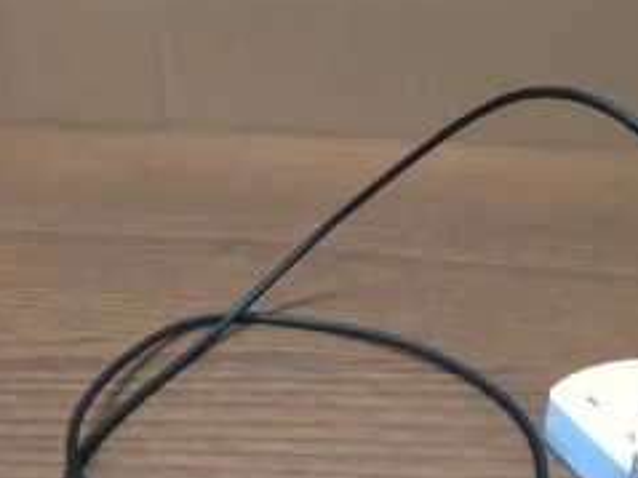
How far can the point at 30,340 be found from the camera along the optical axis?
1.381 ft

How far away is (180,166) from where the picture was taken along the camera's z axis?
1.934ft

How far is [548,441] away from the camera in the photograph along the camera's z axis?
0.367m

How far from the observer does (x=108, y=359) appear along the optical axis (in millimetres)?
409

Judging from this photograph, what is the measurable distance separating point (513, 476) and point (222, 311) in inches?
6.52

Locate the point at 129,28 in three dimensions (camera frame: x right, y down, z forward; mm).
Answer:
(-137, -153, 615)

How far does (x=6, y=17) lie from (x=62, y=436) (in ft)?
1.222

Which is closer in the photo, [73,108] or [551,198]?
[551,198]

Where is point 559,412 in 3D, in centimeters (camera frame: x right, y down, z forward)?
(9.4, 6.8, 34.9)

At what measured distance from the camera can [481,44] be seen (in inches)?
23.43

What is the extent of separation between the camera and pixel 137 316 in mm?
439

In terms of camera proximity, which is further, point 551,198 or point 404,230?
point 551,198

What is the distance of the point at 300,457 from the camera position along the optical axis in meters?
0.357

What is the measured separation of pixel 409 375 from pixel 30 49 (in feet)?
1.300

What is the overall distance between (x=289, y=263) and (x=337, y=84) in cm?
21.9

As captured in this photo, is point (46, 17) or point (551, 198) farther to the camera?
point (46, 17)

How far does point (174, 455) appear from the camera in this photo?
35.7 centimetres

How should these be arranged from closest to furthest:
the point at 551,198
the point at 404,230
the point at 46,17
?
the point at 404,230 < the point at 551,198 < the point at 46,17

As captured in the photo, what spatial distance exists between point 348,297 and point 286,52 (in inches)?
9.00

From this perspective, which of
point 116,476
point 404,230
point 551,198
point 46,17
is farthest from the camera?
point 46,17

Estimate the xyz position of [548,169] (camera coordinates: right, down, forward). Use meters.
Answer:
(0.156, -0.048, 0.590)

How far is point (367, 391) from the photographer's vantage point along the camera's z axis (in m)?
0.391

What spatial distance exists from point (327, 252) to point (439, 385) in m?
0.124
